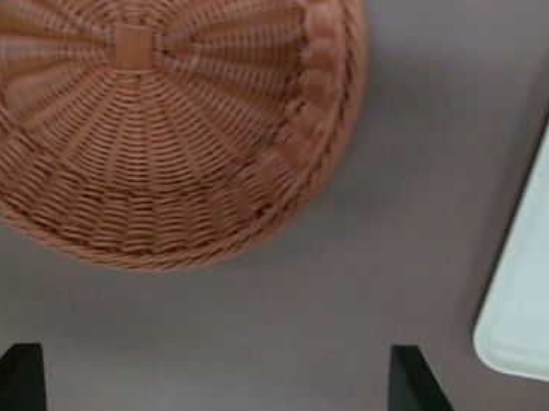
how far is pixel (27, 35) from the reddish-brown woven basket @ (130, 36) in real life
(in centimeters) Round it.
7 centimeters
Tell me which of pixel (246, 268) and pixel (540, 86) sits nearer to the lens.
pixel (540, 86)
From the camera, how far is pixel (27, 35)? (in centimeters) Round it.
39 centimeters
